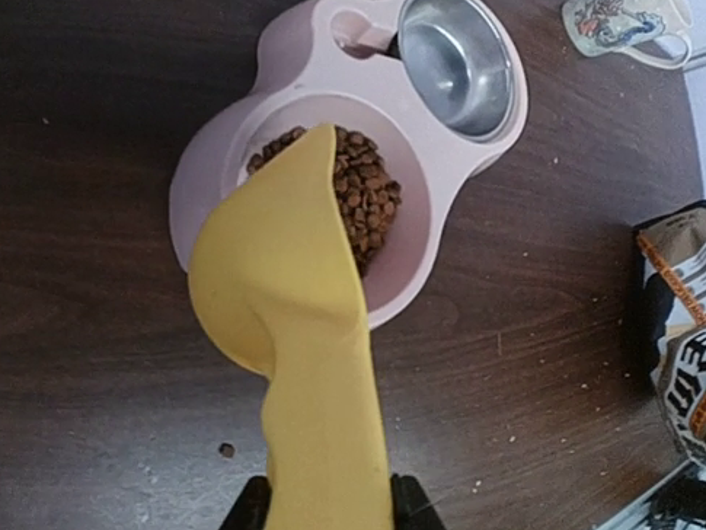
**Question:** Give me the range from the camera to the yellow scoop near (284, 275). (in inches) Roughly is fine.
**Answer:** 4 inches

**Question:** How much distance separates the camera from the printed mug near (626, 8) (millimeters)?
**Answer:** 422 millimeters

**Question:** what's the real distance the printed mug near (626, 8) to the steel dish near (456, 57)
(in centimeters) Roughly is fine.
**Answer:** 25 centimeters

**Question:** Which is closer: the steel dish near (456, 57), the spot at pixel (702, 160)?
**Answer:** the steel dish near (456, 57)

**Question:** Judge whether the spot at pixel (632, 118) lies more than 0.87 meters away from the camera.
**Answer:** no

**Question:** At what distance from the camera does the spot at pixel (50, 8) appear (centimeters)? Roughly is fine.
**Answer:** 22 centimeters

